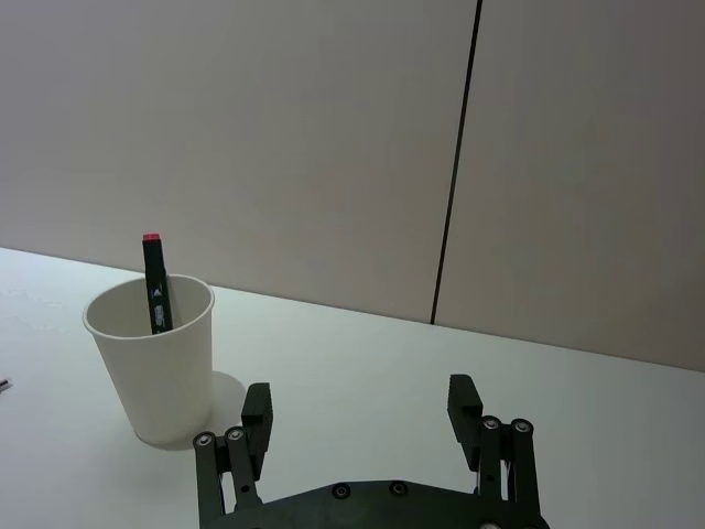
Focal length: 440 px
(1) i need the depth for point (218, 160)
Give it in cm. A rough figure will do. Write numbers in words.
Solution: Forty-nine centimetres
(2) Could you estimate how far point (78, 19) is from the camera (cm)? A rough figure will do. Write numbers in words.
Solution: Forty-five centimetres
(3) Check whether the distance from the camera to point (180, 123) is below 100 centimetres. (yes/no)
Solution: Yes
(4) Pick the nearer of point (285, 83) and point (142, 287).
Solution: Point (142, 287)
(5) I wonder if point (563, 485) is further away from the camera than point (666, 240). (yes/no)
Solution: No
(6) Not the pixel distance, the real one: how far is point (78, 19) from point (666, 240) (cm)? A rough figure will do. Write numbers in words.
Solution: Sixty-three centimetres
(7) Kindly provide the distance between point (563, 485) and point (218, 160). Give it in cm. A rough figure will do. Write numbers in words.
Solution: Forty-five centimetres
